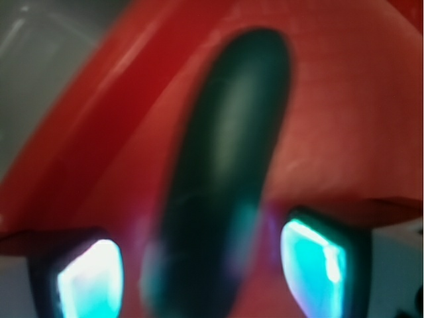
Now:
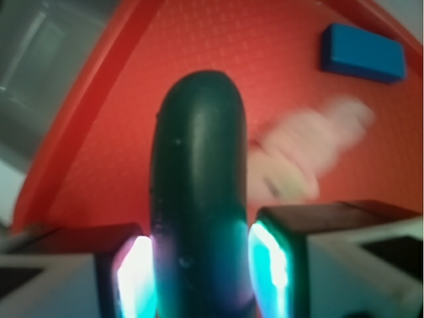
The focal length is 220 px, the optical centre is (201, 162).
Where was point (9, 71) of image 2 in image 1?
out of view
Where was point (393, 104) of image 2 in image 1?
out of view
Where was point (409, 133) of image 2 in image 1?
out of view
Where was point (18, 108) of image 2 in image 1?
out of view
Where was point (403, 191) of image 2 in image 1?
out of view
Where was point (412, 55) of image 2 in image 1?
out of view
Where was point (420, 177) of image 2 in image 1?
out of view
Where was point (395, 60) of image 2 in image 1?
out of view
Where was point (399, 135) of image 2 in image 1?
out of view
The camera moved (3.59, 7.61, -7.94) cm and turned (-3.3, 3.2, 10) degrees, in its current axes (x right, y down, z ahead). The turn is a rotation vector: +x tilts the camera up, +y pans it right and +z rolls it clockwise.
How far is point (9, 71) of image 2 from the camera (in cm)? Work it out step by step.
Match in image 1: out of view, so can't triangulate
Estimated depth: about 17.5 cm
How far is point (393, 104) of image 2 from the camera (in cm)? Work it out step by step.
Match in image 1: out of view, so can't triangulate
Estimated depth: about 15.8 cm
